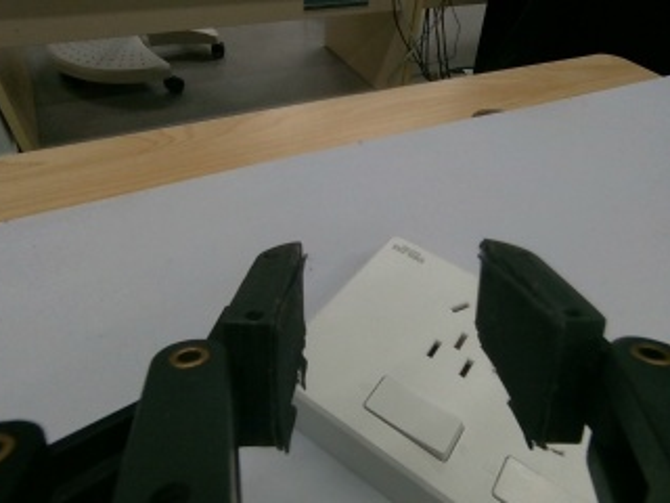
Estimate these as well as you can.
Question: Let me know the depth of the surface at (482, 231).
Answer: about 24.4 centimetres

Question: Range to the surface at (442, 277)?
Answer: about 18.4 centimetres

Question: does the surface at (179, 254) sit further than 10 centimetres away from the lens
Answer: yes

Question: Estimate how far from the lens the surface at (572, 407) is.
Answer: about 7.4 centimetres

